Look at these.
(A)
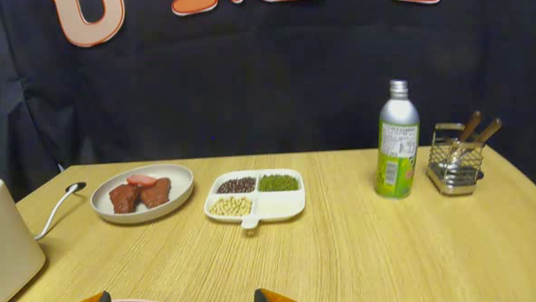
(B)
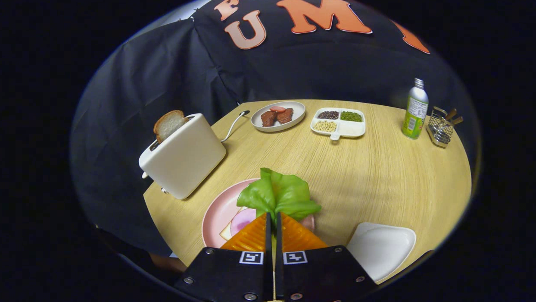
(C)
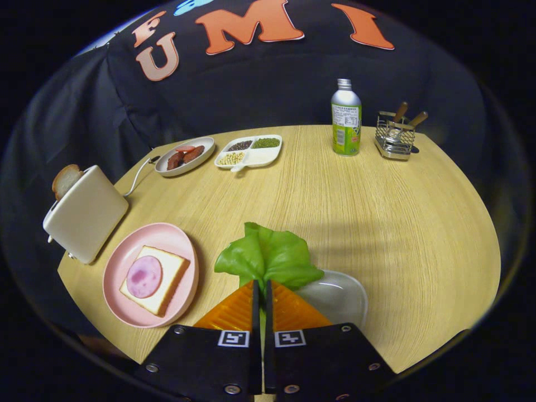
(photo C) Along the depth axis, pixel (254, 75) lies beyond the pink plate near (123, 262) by 26.8 centimetres.
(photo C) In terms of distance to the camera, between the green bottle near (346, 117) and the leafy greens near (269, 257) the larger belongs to the green bottle.
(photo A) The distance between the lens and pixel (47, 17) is 72.6 centimetres.
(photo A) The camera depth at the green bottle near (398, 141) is 39.1 centimetres.
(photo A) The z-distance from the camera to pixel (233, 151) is 81.1 centimetres.
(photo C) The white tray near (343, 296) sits 15.2 centimetres from the camera.
